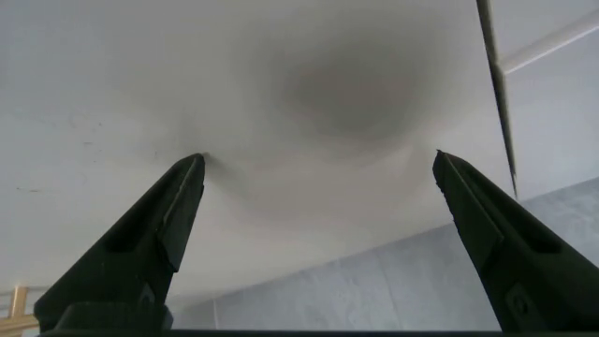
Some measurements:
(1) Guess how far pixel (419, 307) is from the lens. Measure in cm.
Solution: about 62.1 centimetres
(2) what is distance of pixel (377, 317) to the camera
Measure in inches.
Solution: about 26.4 inches
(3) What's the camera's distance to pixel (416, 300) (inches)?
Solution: about 24.7 inches
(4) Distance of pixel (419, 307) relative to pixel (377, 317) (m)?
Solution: about 0.099 metres
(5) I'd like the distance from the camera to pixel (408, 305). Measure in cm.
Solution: about 63.5 centimetres
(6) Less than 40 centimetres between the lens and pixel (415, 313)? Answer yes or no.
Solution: no
